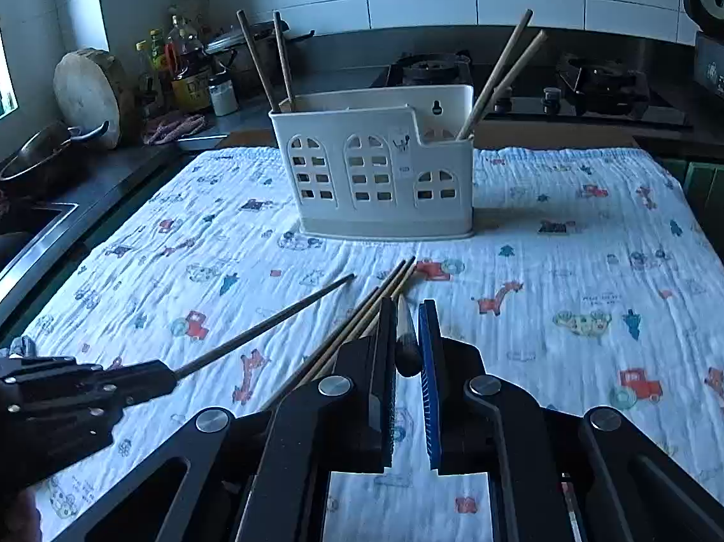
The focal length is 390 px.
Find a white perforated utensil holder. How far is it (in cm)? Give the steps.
Pixel: (376, 163)
Edges: (285, 167), (472, 160)
Apparent span = √((472 − 285)² + (167 − 160)²) = 187 px
Physical span ≈ 18.5 cm
Depth = focal length × physical span / apparent span = 390 × 18.5 / 187 = 38.6 cm
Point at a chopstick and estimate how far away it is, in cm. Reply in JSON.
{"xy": [486, 91], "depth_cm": 31.6}
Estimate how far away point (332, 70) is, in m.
1.181
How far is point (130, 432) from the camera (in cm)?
22.1
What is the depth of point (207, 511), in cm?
4.5
